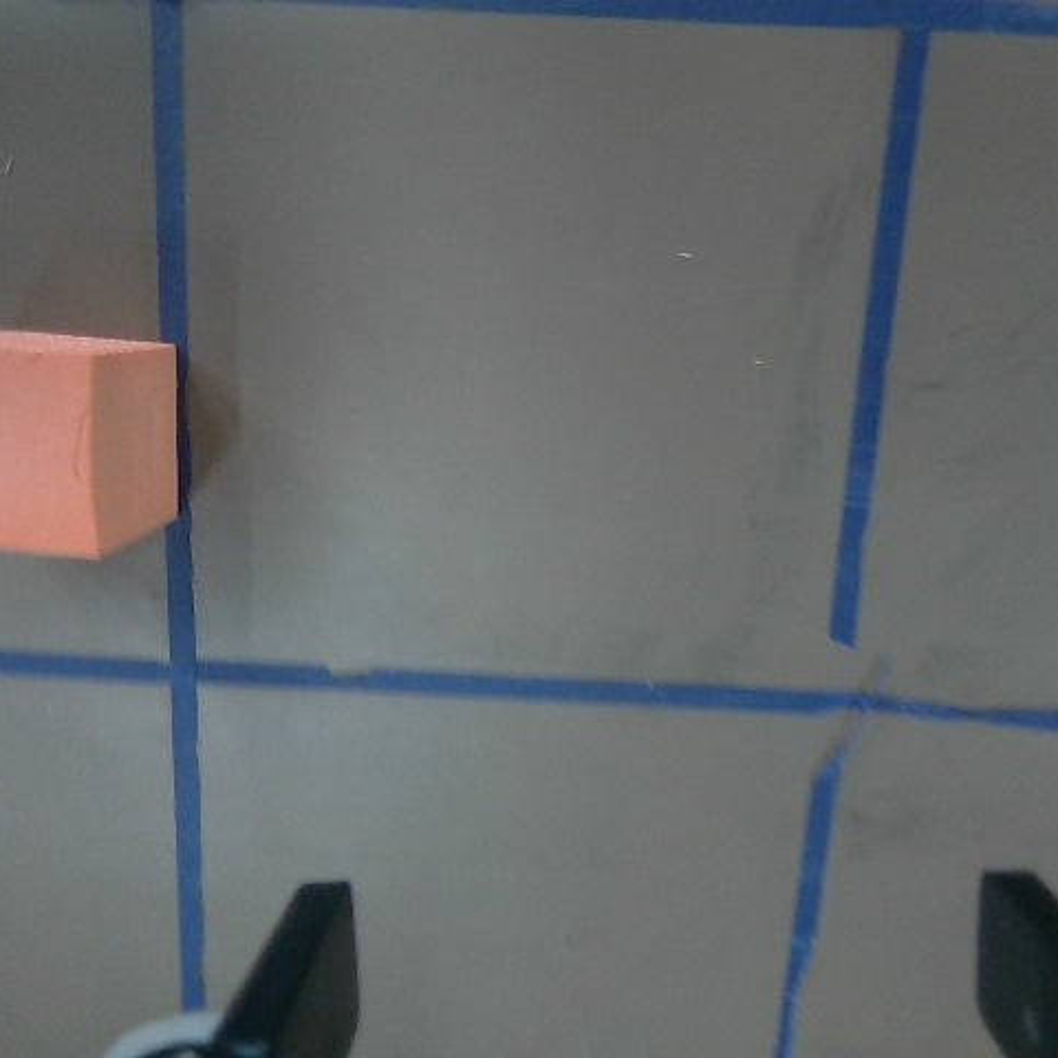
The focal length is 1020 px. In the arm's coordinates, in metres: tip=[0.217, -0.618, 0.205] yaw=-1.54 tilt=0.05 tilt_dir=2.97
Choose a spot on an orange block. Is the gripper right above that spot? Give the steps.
Orange block: pixel (42, 435)
Spot straight below the gripper: (628, 598)
Gap right in the image ≈ -0.173 m
Gap up in the image ≈ 0.067 m
Image right, in the arm's axes = (cos(yaw), sin(yaw)) = (cos(-1.54), sin(-1.54)) = (0.031, -1.000)
Image up, in the arm's axes = (-sin(yaw), cos(yaw)) = (1.000, 0.031)
Move = gap right * image right + gap up * image up = -0.173 * (0.031, -1.000) + 0.067 * (1.000, 0.031) = (0.062, 0.175) m
Goal = tip + move = (0.217, -0.618) + (0.062, 0.175) = (0.279, -0.443) m
Length of the move = sqrt(0.062^2 + 0.175^2) = 0.186 m
Lined up (within 0.02 m)? 0.186 >= 0.02, so no
